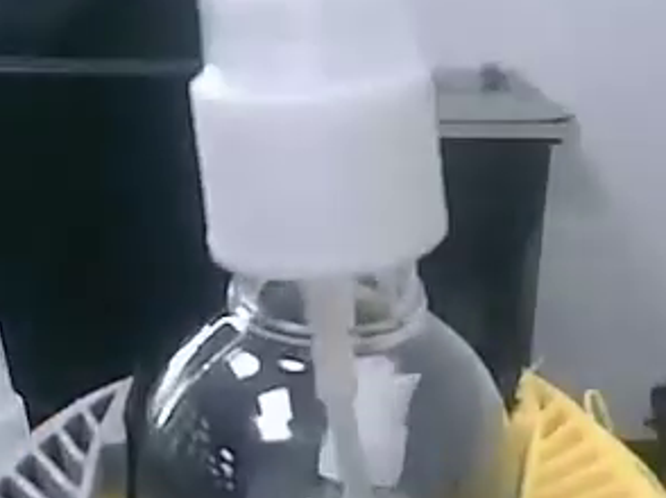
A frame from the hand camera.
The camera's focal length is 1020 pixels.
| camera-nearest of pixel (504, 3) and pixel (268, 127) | Pixel (268, 127). |
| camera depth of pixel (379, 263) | 10.1 cm. |
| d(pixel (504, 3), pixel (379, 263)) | 193.5 cm. |
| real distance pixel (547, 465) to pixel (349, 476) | 2.2 cm. |
